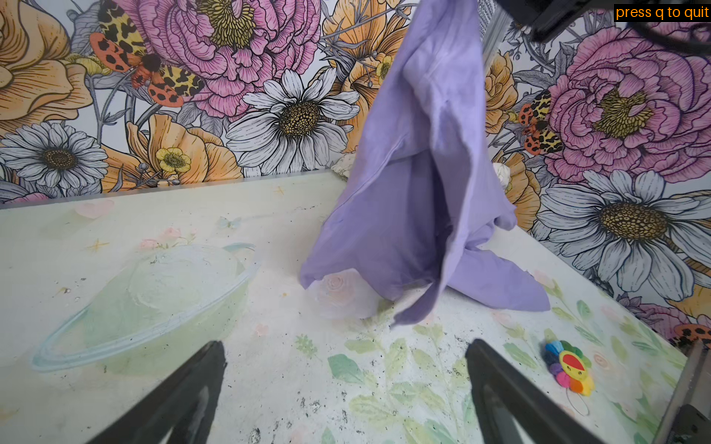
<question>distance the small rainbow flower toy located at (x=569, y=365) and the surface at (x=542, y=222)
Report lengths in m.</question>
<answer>about 0.437 m</answer>
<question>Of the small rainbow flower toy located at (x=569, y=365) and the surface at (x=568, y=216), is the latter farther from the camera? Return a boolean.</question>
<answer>true</answer>
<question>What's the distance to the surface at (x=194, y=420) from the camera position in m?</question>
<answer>about 0.079 m</answer>
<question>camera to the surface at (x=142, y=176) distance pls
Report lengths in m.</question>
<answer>about 0.525 m</answer>
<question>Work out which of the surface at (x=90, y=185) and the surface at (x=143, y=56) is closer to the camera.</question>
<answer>the surface at (x=143, y=56)</answer>
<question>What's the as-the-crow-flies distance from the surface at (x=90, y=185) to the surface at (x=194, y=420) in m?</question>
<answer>about 0.624 m</answer>
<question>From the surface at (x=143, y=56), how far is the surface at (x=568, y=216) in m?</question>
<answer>about 0.992 m</answer>
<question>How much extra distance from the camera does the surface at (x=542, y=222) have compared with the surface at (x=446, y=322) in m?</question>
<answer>about 0.292 m</answer>
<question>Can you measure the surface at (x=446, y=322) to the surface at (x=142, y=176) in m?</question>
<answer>about 0.654 m</answer>
